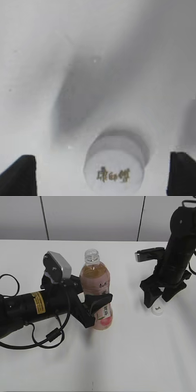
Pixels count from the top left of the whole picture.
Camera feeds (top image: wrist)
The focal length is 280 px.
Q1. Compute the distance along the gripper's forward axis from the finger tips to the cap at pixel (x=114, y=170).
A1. ~0.7 centimetres.

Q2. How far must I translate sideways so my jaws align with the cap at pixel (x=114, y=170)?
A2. Right: 0.5 centimetres.

